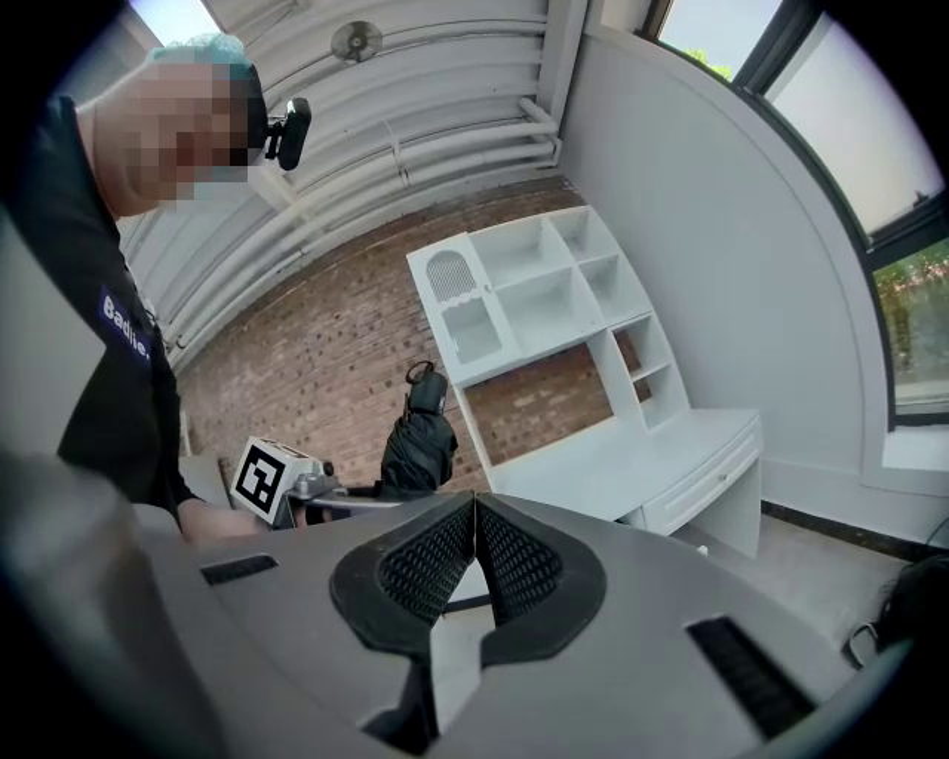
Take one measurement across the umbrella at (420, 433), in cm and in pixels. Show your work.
Actual size ~ 6.9 cm
Edges: (394, 426), (456, 443)
Size in the image = sqrt((456 - 394)**2 + (443 - 426)**2) = 64 px
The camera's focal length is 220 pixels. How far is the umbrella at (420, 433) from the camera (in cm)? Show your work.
Depth = focal length * actual size / size in the image = 220 * 6.9 / 64 = 23.7 cm
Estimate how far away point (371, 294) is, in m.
1.283
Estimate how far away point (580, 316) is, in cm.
100.1
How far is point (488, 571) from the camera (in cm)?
9.0
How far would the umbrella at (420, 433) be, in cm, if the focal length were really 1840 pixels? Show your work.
Depth = focal length * actual size / size in the image = 1840 * 6.9 / 64 = 198.4 cm
